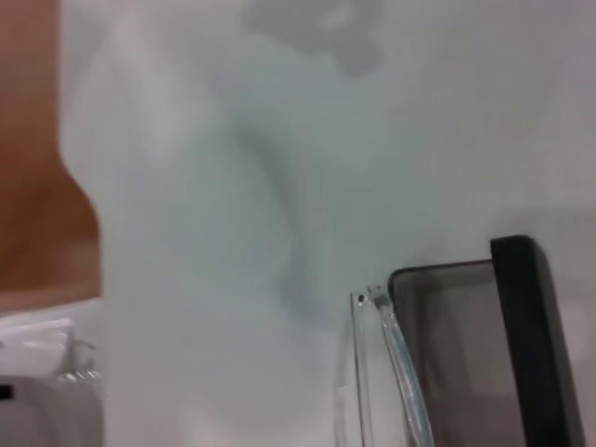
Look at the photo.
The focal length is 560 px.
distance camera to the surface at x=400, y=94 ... 368 mm.
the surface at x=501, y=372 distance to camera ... 320 mm.
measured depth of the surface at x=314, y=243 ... 343 mm.
